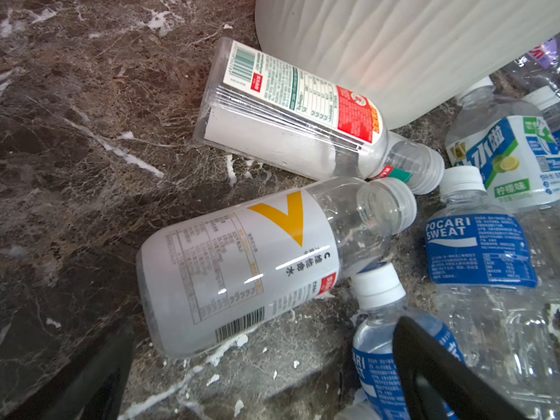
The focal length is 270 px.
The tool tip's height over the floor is 10.6 centimeters.
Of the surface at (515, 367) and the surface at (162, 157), the surface at (162, 157) is lower.
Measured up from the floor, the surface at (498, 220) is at 6.2 centimeters.
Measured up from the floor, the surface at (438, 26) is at 11.8 centimeters.
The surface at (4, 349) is 0.0 centimeters above the floor.
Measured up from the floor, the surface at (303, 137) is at 5.9 centimeters.
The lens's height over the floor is 20.9 centimeters.
